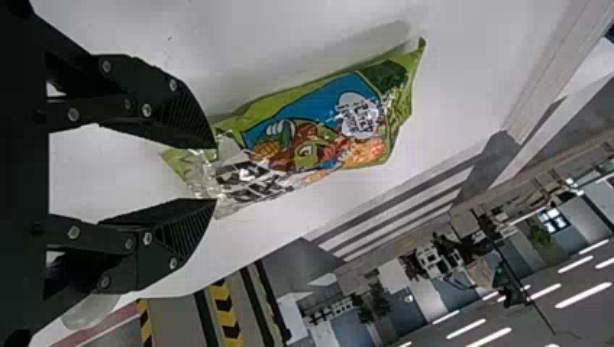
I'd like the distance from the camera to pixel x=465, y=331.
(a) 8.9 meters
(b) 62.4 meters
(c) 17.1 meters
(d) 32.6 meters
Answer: (a) 8.9 meters
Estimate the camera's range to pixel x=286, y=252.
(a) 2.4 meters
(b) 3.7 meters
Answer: (b) 3.7 meters
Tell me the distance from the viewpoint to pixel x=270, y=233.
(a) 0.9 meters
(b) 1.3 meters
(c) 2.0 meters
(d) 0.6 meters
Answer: (d) 0.6 meters
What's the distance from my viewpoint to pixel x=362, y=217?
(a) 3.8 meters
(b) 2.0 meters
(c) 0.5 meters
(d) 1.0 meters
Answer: (a) 3.8 meters
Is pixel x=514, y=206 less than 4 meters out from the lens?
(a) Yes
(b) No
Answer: (b) No
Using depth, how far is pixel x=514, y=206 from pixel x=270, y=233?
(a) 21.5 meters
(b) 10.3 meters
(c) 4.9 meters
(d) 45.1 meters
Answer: (b) 10.3 meters
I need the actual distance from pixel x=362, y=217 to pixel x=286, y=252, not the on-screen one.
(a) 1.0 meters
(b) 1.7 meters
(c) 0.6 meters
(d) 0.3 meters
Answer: (a) 1.0 meters
